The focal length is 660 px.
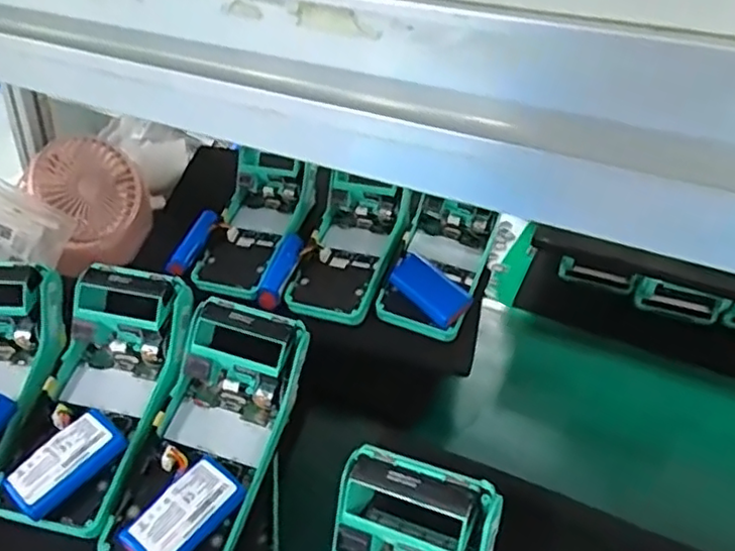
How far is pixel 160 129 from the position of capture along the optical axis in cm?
86.8

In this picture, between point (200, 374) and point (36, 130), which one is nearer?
point (200, 374)

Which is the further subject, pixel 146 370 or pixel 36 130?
pixel 36 130

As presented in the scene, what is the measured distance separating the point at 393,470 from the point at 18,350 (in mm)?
297

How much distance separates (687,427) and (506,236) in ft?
0.964

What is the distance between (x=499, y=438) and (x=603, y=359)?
14.2 cm

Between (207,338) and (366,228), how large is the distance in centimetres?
24.6

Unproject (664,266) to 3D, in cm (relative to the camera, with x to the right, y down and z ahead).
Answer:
(29.0, -0.8, 66.7)

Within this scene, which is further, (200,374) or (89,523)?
(200,374)

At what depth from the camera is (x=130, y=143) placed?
2.853ft

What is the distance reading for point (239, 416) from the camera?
0.442m

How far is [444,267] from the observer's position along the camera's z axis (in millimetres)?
599

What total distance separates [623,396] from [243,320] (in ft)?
1.359

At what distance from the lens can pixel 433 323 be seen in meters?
0.554

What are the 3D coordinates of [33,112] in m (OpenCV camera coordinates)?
(-0.473, -0.232, 0.897)

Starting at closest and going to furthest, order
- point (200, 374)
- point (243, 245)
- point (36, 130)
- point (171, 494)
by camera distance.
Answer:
1. point (171, 494)
2. point (200, 374)
3. point (243, 245)
4. point (36, 130)

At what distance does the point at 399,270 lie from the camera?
1.924 ft

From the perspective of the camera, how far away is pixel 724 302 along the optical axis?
0.667 m

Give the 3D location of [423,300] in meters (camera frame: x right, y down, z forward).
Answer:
(0.047, 0.021, 0.563)

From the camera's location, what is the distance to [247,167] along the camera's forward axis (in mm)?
667

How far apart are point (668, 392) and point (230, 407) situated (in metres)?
0.440

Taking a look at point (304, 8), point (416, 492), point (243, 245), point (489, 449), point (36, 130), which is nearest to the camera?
point (304, 8)

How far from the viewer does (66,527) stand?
0.369 meters
